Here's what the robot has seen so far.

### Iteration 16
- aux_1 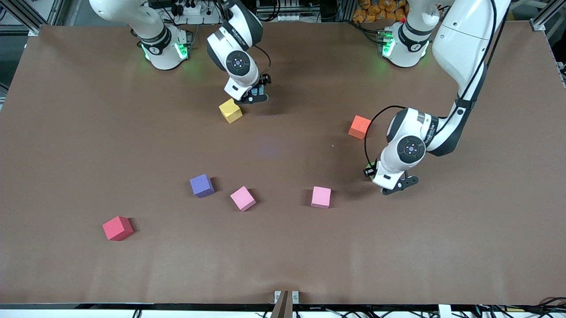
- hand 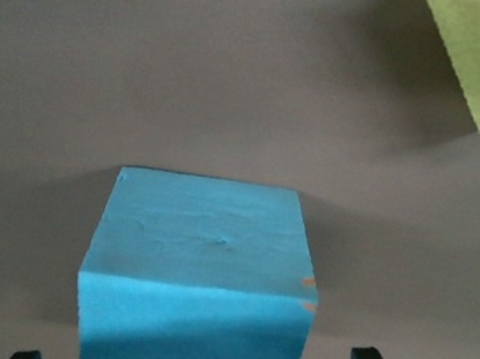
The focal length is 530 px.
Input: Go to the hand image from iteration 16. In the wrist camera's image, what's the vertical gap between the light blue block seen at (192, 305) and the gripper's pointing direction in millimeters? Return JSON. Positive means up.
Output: {"up_mm": 29}

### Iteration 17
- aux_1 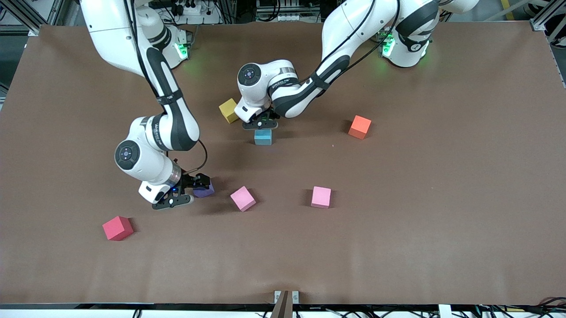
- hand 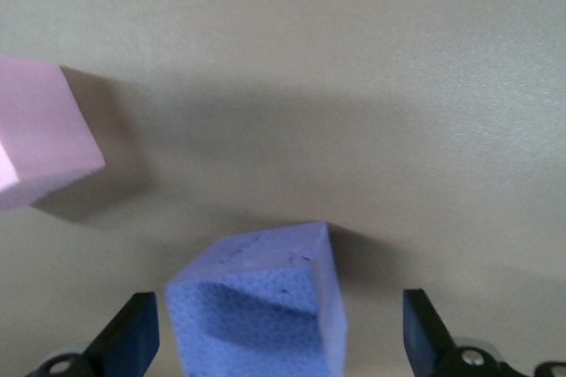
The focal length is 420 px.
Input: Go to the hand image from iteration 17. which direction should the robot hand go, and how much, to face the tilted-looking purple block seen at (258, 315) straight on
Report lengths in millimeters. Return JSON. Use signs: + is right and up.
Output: {"right_mm": -9, "up_mm": -5}

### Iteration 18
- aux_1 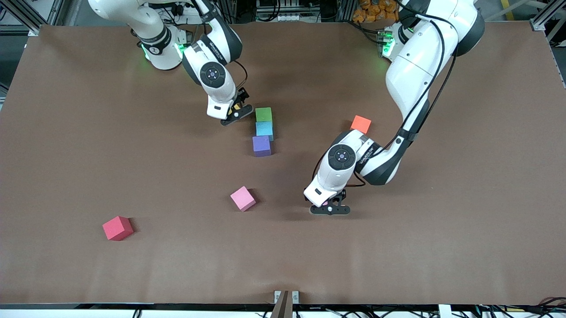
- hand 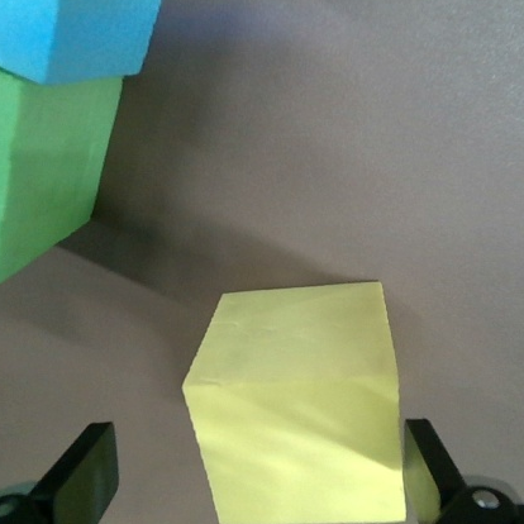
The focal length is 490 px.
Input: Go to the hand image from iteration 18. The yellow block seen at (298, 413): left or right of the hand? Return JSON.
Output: {"estimate": "right"}
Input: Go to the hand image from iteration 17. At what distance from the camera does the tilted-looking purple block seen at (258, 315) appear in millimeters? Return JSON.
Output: {"estimate_mm": 159}
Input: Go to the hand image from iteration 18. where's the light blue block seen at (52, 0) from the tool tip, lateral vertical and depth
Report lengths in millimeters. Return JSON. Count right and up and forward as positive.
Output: {"right_mm": -44, "up_mm": 121, "forward_mm": -40}
